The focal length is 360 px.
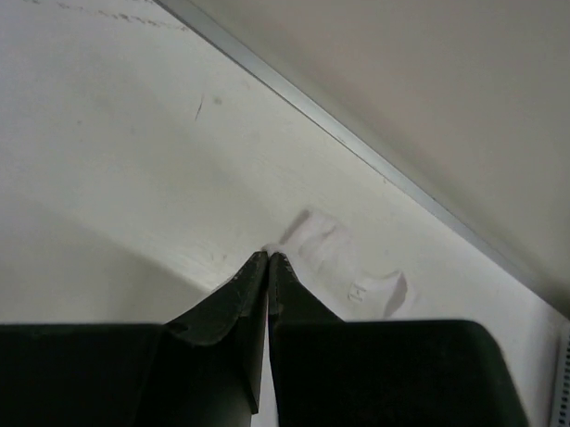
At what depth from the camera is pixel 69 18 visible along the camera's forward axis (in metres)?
0.29

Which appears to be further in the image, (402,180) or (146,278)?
(402,180)

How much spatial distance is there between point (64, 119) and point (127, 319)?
0.533 ft

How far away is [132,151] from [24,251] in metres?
0.11

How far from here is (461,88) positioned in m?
0.31

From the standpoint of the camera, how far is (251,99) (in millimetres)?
360

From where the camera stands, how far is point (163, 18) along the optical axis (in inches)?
12.85

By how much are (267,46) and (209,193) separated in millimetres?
161

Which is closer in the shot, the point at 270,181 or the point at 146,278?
the point at 146,278

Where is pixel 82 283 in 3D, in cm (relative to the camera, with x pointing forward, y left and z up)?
(26.7, 15.2, -5.3)

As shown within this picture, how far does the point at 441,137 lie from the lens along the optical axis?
37.9cm

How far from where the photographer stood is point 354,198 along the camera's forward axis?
40.8cm

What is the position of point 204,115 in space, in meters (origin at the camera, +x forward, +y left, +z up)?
(0.333, 0.074, 0.090)

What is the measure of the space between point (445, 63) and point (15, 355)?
33.7 centimetres

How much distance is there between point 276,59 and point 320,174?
0.13 m

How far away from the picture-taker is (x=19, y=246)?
0.824ft

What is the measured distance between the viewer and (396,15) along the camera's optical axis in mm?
279

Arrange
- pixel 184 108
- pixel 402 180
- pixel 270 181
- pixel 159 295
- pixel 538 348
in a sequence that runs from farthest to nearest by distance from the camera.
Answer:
pixel 538 348 → pixel 402 180 → pixel 270 181 → pixel 184 108 → pixel 159 295

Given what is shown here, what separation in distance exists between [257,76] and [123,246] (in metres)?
0.21

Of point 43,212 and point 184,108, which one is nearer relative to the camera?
point 43,212

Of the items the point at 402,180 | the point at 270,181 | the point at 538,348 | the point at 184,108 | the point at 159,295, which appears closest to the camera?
the point at 159,295

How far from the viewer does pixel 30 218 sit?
0.841ft

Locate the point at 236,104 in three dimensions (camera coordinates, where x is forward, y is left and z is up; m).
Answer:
(0.350, 0.047, 0.106)
